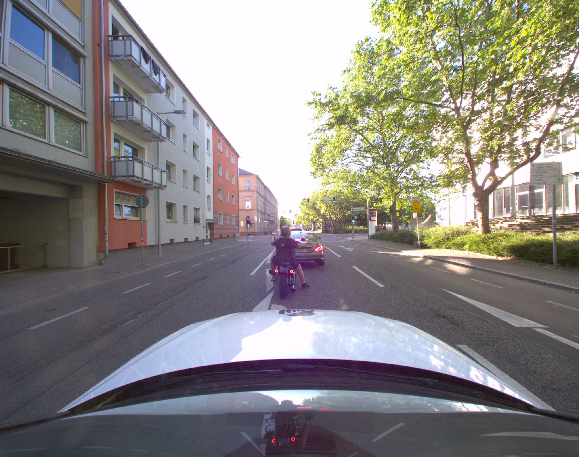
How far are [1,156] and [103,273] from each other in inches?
171

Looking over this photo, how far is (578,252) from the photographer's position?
6845mm

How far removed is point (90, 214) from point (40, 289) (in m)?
4.13

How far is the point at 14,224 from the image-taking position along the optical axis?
9.11m

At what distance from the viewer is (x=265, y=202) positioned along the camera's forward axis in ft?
201

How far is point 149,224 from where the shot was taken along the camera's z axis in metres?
12.6

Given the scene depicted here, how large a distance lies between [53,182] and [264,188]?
5230 centimetres

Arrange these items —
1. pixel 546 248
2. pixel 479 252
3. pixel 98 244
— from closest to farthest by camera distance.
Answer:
pixel 546 248
pixel 98 244
pixel 479 252

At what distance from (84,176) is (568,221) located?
992 inches

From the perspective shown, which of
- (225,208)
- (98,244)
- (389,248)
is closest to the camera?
(98,244)

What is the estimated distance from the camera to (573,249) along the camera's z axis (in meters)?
7.05

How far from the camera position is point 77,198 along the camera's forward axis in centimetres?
888

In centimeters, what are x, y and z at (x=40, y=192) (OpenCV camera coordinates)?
(-918, -125, 787)

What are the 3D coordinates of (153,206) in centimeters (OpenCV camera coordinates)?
(-835, -124, 1289)

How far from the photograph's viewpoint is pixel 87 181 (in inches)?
351

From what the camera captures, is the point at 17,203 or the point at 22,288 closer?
the point at 22,288

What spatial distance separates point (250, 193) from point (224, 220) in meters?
24.1

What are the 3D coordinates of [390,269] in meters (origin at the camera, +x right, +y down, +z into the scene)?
(3.51, 1.54, 7.88)

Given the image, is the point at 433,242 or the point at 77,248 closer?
the point at 77,248

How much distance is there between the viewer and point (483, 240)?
10346 millimetres

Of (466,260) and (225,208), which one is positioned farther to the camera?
(225,208)

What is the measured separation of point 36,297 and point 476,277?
40.3ft

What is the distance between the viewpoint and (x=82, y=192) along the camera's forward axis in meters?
8.88
